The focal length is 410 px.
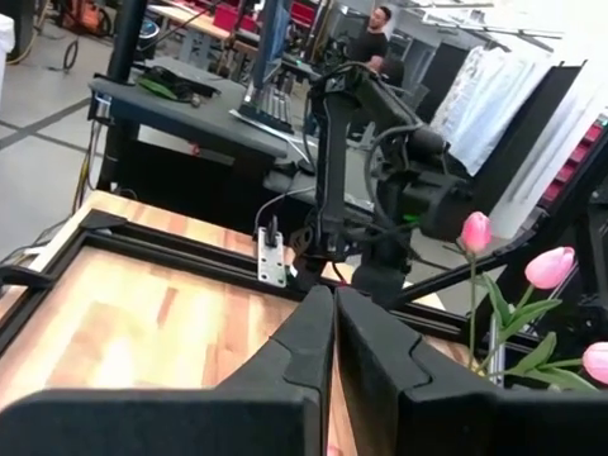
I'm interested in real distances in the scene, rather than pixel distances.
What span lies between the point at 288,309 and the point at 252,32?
12.271ft

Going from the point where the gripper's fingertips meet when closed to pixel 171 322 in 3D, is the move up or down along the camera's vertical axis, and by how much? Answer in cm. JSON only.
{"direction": "down", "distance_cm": 11.1}

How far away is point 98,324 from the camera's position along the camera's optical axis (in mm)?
512

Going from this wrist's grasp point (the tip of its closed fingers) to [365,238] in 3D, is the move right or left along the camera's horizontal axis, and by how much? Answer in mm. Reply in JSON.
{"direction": "right", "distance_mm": 76}

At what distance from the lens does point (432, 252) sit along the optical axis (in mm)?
3462

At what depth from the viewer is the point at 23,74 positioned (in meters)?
3.454

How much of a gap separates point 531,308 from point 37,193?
238.8 centimetres

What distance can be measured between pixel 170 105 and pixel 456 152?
153.26 inches

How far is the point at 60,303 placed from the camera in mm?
517

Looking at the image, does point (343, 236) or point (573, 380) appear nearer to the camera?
point (573, 380)

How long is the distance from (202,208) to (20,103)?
8.078ft

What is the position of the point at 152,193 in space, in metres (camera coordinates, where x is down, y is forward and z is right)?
(-0.121, 1.423, -0.529)

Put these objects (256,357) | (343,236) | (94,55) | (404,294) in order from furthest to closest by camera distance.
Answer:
(94,55) > (404,294) > (343,236) > (256,357)

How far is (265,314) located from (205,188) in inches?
34.52

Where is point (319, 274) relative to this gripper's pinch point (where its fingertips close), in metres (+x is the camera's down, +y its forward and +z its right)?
(0.062, 0.621, 0.019)

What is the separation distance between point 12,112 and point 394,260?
323.2 centimetres

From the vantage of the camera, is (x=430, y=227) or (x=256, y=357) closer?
(x=256, y=357)

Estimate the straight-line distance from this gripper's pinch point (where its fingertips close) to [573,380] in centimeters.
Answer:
41.0

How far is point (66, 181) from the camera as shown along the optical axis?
7.703 ft

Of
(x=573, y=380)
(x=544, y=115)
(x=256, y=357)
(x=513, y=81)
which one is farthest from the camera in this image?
(x=513, y=81)

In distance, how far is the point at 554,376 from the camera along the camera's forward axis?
418mm

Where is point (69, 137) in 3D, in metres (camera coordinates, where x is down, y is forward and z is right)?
(-0.627, 2.807, -1.631)

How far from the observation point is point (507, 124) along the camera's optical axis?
3.712 m

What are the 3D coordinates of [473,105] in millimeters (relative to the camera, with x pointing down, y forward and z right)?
(-1273, 4301, 1761)

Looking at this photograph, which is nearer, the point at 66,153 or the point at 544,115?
the point at 66,153

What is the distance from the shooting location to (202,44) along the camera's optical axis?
4.106 m

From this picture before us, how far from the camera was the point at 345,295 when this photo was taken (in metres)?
0.099
